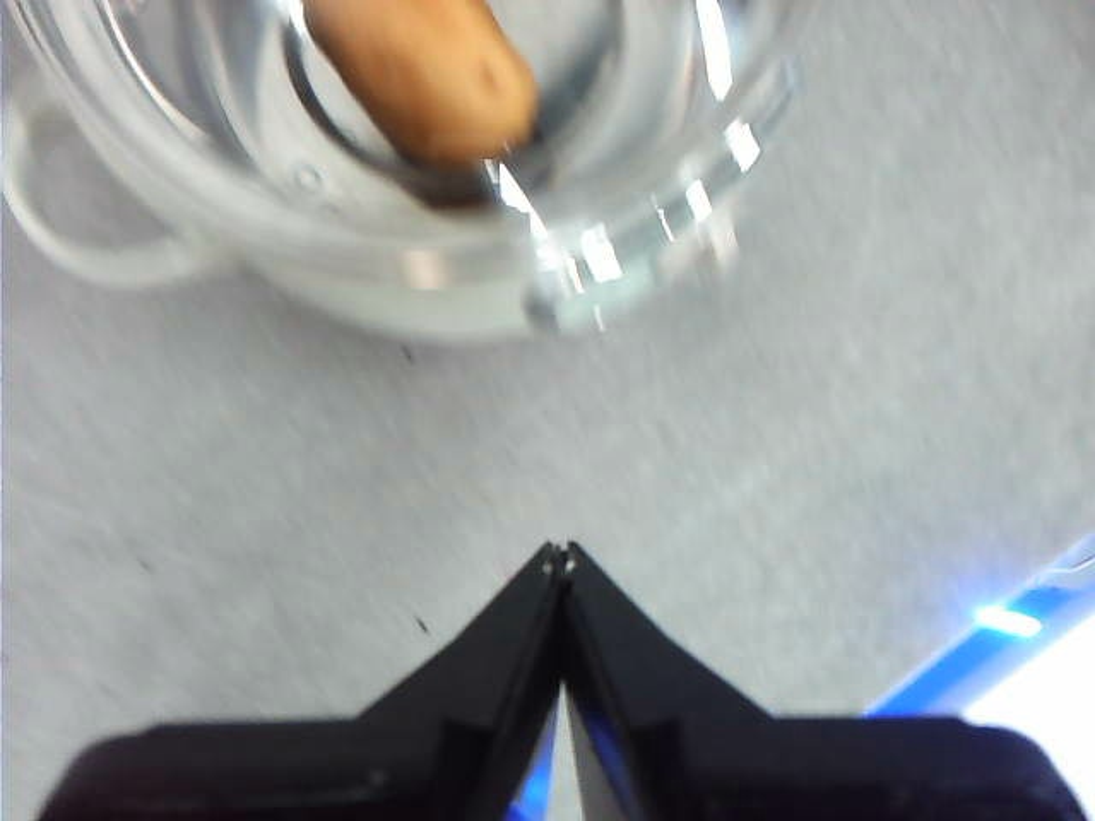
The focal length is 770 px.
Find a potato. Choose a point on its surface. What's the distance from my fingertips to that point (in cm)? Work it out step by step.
Where the fingertips would meet: at (559, 568), depth ≈ 13.3 cm
Potato: at (432, 67), depth ≈ 27.9 cm
Ahead = object depth - fingertip depth = 27.9 - 13.3 = 14.6 cm
Right of the fingertips ≈ -4.6 cm
Down from the fingertips ≈ -15.0 cm
Total distance = sqrt(ahead^2 + right^2 + down^2) = sqrt(14.6^2 + (-4.6)^2 + (-15.0)^2) = 21.4 cm
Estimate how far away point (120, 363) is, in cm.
35.2
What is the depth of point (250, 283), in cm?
35.5
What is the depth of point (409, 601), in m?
0.35
